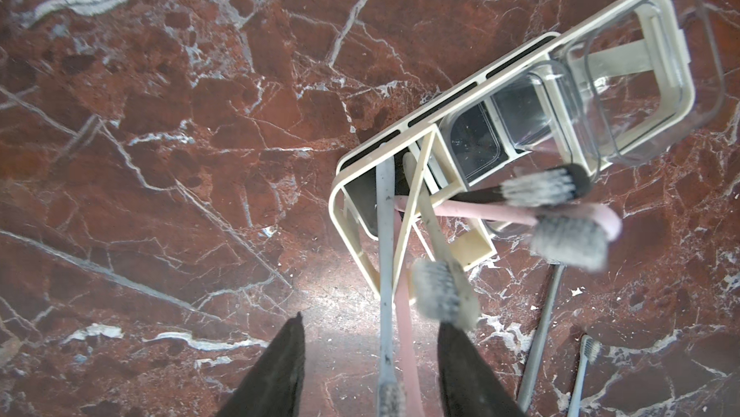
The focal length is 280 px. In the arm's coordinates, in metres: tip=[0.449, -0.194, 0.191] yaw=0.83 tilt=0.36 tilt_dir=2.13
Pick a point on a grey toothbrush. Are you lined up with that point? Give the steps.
Grey toothbrush: at (591, 346)
Spot straight below the gripper: (359, 254)
Error right in the picture ≈ 0.256 m
Error up in the picture ≈ -0.149 m
Picture right, in the arm's axes = (cos(yaw), sin(yaw)) = (cos(0.83), sin(0.83)) = (0.675, 0.738)
Picture up, in the arm's axes = (-sin(yaw), cos(yaw)) = (-0.738, 0.675)
Move = error right × picture right + error up × picture up = 0.256 × (0.675, 0.738) + (-0.149) × (-0.738, 0.675) = (0.283, 0.088) m
New position = tip + move = (0.449, -0.194) + (0.283, 0.088) = (0.732, -0.106) m
Length of the move = √(0.283² + 0.088²) = 0.296 m
Lined up (within 0.02 m)? 0.296 ≥ 0.02, so no
